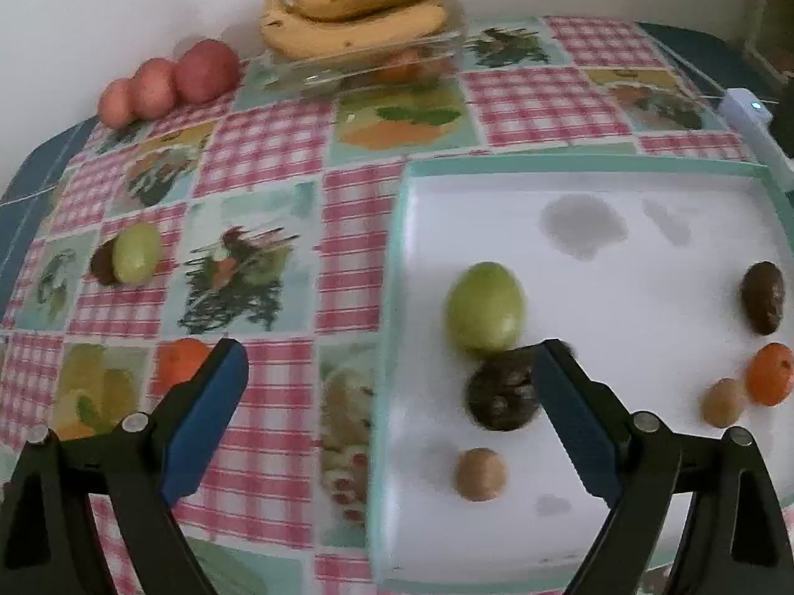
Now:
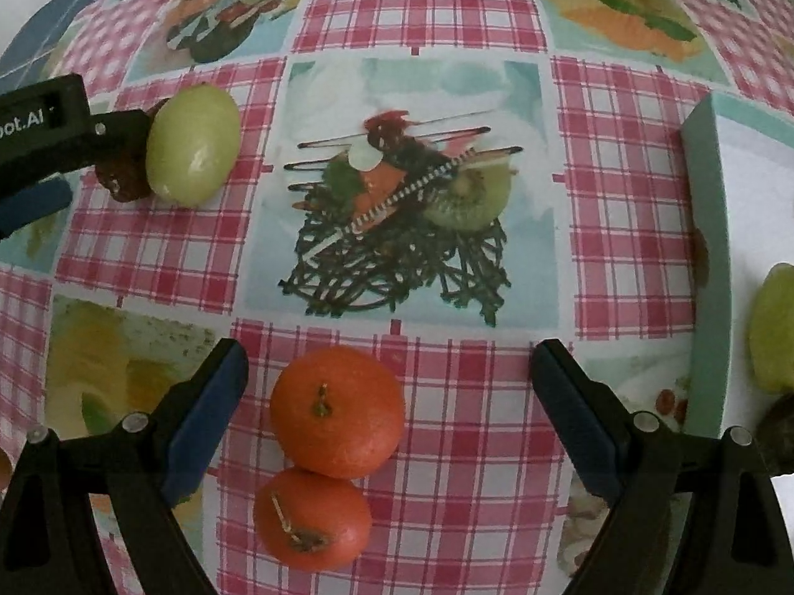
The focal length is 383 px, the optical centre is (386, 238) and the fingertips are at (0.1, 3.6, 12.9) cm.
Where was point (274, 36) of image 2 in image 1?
[184, 187]
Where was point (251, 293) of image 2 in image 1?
[165, 328]
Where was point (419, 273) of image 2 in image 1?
[238, 309]
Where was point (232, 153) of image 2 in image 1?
[156, 259]
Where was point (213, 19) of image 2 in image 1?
[153, 176]
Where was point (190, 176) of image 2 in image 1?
[135, 270]
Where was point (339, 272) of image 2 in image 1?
[204, 313]
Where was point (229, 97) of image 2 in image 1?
[156, 228]
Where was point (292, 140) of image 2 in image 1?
[189, 249]
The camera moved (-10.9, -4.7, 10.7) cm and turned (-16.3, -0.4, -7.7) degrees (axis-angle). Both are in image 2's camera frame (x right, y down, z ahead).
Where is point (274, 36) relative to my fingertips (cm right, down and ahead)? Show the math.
Same point in image 1: (184, 187)
Lens distortion: too large to triangulate
Estimated depth ≈ 17.9 cm
Right of the camera ≈ -6.1 cm
Down from the camera ≈ -10.9 cm
Offset = (right, down, depth) - fingertips = (-6.1, -10.9, 17.9) - (0.1, 3.6, 12.9) = (-6.2, -14.5, 5.0) cm
Is that point where the fingertips would close? no
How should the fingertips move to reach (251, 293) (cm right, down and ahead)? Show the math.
Same point in image 1: (165, 328)
Lens distortion: too large to triangulate
Estimated depth ≈ 13.8 cm
Right of the camera ≈ -5.1 cm
Down from the camera ≈ 2.1 cm
Offset = (right, down, depth) - fingertips = (-5.1, 2.1, 13.8) - (0.1, 3.6, 12.9) = (-5.2, -1.5, 0.9) cm
Is that point where the fingertips would close? no
